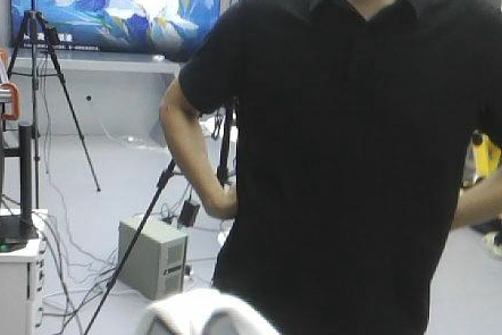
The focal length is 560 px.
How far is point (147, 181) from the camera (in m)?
4.328
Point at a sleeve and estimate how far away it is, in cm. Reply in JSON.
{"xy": [209, 80], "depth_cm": 101.9}
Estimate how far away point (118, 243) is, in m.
2.963
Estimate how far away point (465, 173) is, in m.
0.999
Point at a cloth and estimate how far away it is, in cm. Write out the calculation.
Location: (360, 112)
Edge pixels: (195, 56), (452, 216)
Span in pixels = √((452 − 195)² + (216 − 56)²) = 303 px
True span ≈ 53.0 cm
Depth = focal length × true span ÷ span in pixels = 560 × 53.0 ÷ 303 = 98.0 cm
